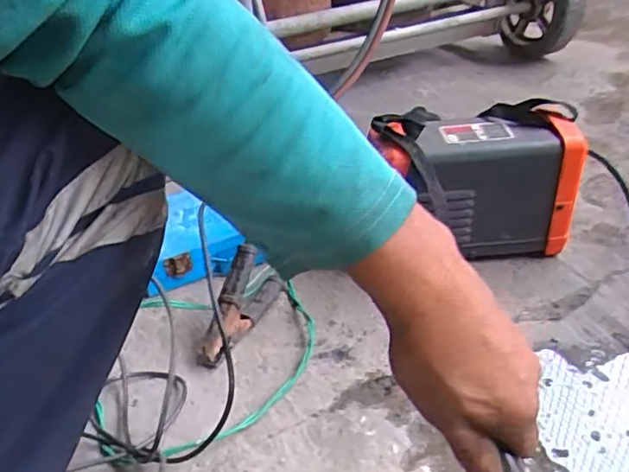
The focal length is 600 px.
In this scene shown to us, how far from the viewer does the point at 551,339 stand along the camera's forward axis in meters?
0.662

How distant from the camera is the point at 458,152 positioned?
0.697 metres

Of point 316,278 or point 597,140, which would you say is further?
point 597,140

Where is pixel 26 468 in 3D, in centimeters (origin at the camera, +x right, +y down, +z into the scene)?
(-16.5, 13.3, 34.3)

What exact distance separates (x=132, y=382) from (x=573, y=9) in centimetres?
118.7

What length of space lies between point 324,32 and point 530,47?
0.526 m

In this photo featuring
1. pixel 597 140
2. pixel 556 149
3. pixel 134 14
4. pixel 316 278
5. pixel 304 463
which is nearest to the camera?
pixel 134 14

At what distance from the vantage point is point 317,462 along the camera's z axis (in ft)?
1.792

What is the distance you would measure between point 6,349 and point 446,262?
0.763ft

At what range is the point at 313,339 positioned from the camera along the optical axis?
666mm

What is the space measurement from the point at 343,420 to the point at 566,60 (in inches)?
43.56

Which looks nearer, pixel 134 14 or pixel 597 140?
pixel 134 14

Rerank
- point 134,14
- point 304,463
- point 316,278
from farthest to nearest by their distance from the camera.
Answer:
1. point 316,278
2. point 304,463
3. point 134,14

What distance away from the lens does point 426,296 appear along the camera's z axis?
0.998ft

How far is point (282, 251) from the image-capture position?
33.2 cm

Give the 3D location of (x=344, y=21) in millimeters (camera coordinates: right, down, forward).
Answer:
(61, -437, 1217)

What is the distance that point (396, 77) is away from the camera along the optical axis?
137.5cm

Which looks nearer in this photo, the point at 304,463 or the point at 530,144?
the point at 304,463

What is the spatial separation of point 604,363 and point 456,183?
0.820ft

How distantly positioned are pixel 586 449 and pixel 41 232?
0.487 m

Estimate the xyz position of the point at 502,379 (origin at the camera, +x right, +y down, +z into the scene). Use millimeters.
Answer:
(100, 76, 317)

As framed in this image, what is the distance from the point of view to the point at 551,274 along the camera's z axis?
2.458 feet

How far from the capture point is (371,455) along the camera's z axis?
1.801 ft
